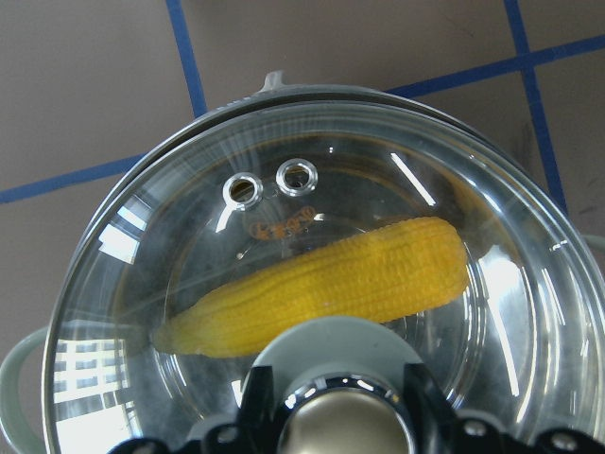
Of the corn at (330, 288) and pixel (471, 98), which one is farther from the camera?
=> Pixel (471, 98).
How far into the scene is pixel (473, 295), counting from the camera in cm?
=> Around 23.4 cm.
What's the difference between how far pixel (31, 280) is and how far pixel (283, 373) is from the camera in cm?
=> Around 17.8 cm.
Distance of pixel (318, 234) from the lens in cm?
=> Around 25.7 cm.
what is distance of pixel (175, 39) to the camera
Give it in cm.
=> Around 31.5 cm.
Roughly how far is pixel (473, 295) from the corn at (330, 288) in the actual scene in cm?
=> Around 7.8 cm.
